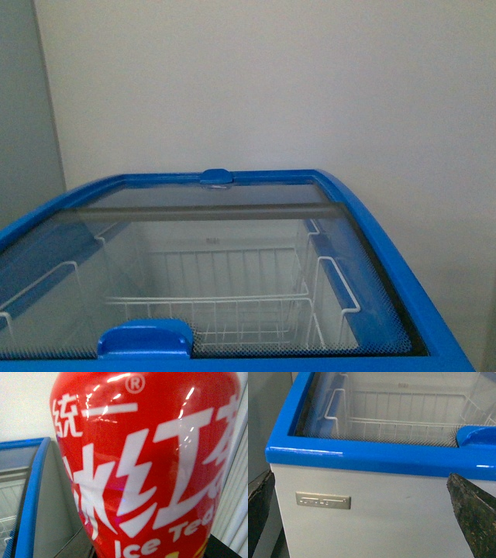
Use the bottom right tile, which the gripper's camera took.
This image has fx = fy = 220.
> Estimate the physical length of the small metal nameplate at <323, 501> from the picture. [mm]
about 70 millimetres
